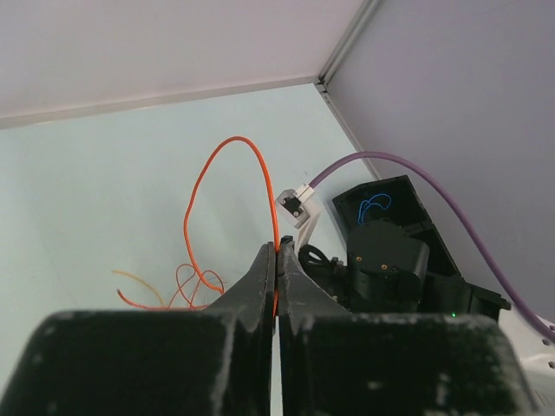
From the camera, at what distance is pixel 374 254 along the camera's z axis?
28.9cm

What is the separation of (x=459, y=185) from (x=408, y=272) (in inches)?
21.86

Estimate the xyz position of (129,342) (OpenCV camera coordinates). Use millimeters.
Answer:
(-15, 13, 33)

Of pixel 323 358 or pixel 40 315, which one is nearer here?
pixel 323 358

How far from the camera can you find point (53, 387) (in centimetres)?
3.0

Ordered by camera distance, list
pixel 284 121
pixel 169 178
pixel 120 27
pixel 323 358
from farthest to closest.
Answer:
pixel 284 121 → pixel 169 178 → pixel 120 27 → pixel 323 358

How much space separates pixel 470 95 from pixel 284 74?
0.43m

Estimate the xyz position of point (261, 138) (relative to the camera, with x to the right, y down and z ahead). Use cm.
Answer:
(-4.2, -16.1, 75.1)

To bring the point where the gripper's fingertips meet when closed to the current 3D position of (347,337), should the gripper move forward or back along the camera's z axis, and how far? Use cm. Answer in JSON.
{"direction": "back", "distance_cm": 11.6}

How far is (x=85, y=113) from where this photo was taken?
62.5cm

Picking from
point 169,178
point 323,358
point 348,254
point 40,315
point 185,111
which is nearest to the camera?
point 323,358

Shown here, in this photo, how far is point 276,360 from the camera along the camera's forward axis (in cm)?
8.7

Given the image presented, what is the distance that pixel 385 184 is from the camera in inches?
28.71

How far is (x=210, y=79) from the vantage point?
0.74 meters

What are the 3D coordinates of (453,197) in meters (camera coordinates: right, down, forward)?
(0.388, -0.030, 0.757)

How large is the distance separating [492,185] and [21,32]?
84.2 centimetres

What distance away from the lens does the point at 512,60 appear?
23.18 inches

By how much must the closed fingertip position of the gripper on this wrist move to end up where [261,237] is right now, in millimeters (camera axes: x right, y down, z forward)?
(-34, 32, 497)

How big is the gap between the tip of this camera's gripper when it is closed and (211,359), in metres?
0.12

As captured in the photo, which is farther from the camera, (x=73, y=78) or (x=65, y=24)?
(x=73, y=78)

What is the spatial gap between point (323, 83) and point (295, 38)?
210 millimetres

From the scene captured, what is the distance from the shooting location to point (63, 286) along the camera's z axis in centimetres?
49.4

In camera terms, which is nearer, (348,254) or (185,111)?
(348,254)

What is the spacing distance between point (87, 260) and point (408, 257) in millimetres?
472

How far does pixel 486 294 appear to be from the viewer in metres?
0.32

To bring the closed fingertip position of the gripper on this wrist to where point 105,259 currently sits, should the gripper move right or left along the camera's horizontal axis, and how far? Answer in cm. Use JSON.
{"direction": "left", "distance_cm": 27.4}
